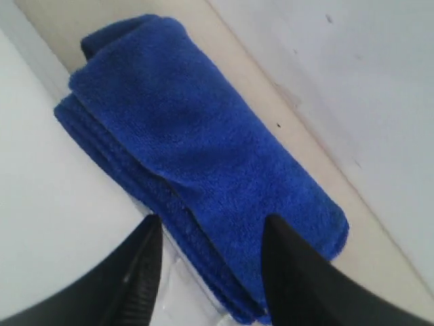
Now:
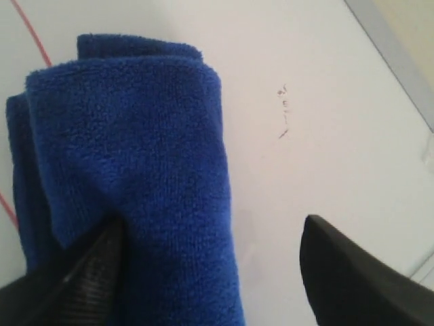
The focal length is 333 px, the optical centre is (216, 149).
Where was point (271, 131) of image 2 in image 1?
out of view
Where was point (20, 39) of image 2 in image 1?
out of view
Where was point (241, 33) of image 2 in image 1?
out of view
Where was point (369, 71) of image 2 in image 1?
[108, 201]
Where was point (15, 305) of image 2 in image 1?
on the gripper
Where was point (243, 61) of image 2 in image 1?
out of view
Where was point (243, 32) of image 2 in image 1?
out of view
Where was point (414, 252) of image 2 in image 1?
out of view
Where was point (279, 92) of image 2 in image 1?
out of view
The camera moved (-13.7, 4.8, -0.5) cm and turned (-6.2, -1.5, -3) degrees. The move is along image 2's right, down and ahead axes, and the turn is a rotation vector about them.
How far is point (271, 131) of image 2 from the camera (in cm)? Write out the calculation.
In image 1: out of view, so can't triangulate
Depth: about 16.6 cm
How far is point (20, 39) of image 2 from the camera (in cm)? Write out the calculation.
In image 1: out of view, so can't triangulate
Depth: about 14.6 cm
